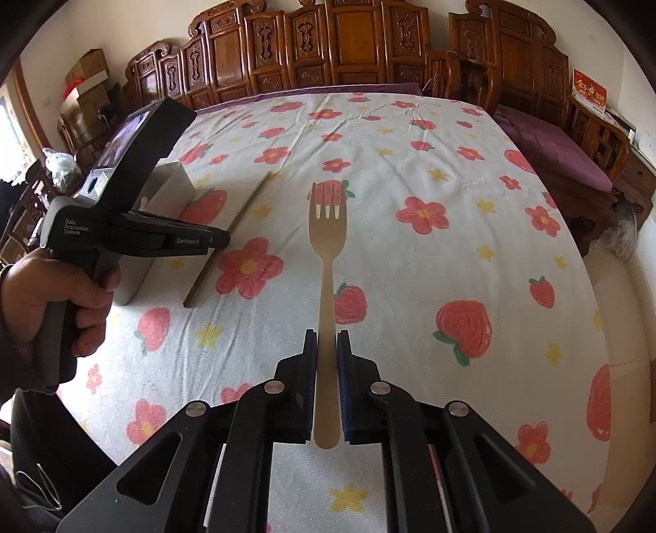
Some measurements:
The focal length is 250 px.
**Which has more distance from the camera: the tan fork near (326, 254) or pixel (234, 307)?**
pixel (234, 307)

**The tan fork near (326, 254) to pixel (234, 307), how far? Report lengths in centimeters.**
approx. 10.5 centimetres

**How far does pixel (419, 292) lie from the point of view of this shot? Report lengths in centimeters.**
approx. 19.3 centimetres

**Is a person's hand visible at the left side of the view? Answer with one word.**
Yes

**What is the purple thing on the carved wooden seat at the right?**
It is a seat cushion.

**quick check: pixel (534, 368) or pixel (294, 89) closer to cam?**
pixel (534, 368)

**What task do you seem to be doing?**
Picking up or placing a fork

